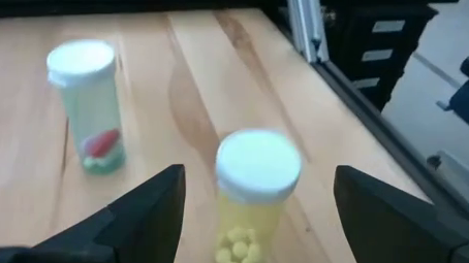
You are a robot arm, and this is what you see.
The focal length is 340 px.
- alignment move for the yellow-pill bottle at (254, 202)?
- left by 0.003 m and down by 0.002 m
